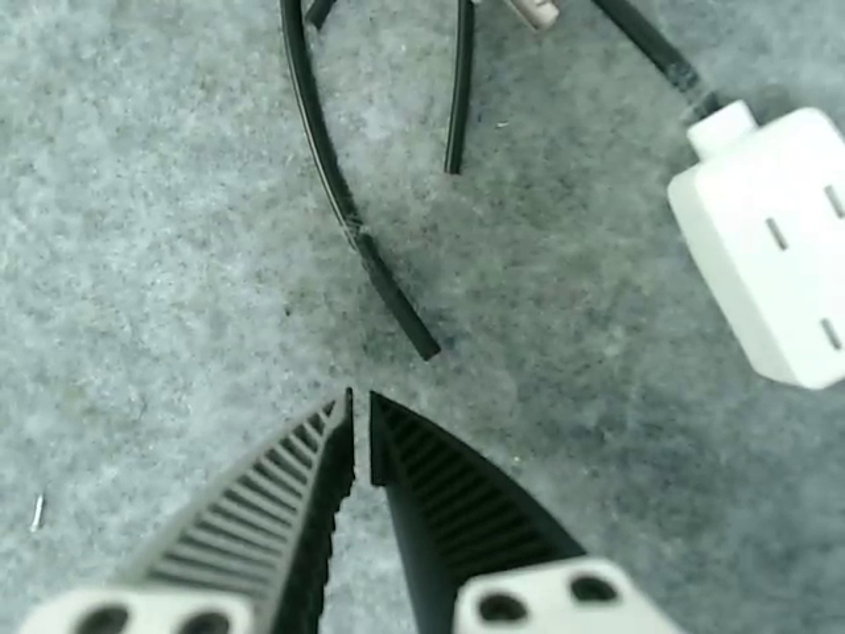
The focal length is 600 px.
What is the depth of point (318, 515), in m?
0.09
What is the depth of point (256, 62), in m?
0.14
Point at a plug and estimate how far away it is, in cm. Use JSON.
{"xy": [758, 208], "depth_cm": 11.4}
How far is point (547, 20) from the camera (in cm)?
13.7
